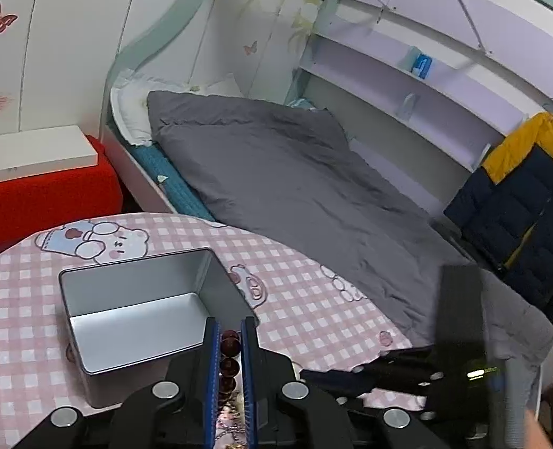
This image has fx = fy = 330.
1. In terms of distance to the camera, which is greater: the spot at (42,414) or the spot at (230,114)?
The spot at (230,114).
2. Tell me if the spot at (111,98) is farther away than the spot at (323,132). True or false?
False.
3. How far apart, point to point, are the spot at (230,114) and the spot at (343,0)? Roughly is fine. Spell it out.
One hundred fifteen centimetres.
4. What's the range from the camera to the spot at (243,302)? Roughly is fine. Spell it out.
Twenty-seven centimetres.
